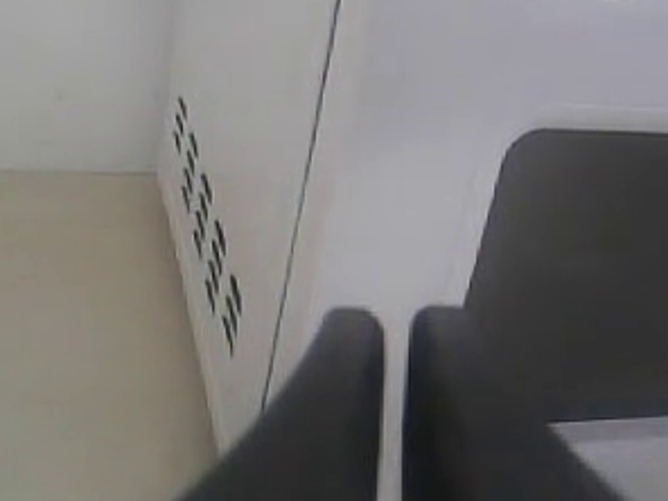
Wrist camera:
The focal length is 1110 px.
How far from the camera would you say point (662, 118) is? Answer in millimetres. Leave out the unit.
327
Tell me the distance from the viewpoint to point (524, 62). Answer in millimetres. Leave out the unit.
307
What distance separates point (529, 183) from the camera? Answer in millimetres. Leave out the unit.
335
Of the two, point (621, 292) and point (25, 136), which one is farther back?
point (25, 136)
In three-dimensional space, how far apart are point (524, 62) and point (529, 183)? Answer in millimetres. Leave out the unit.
43
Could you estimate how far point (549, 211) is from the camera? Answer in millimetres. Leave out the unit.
344
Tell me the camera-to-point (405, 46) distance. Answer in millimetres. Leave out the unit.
300
